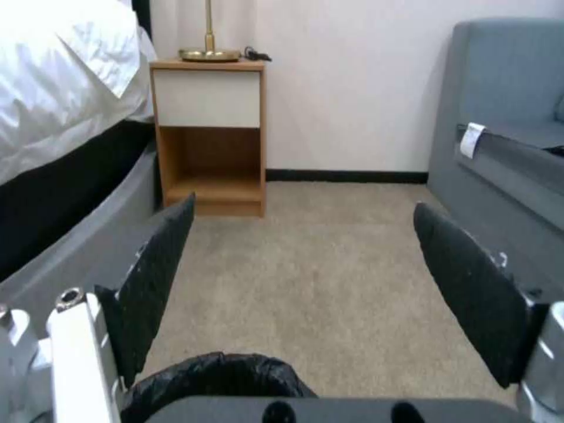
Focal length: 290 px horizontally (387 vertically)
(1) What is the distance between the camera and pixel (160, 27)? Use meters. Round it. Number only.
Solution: 1.24
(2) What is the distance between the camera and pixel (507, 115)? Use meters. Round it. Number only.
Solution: 1.18
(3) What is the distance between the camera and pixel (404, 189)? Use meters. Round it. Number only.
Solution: 1.40
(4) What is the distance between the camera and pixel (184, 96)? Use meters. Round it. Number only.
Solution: 0.99
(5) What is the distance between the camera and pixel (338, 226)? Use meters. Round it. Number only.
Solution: 1.12
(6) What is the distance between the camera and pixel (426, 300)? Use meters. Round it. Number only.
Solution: 0.82
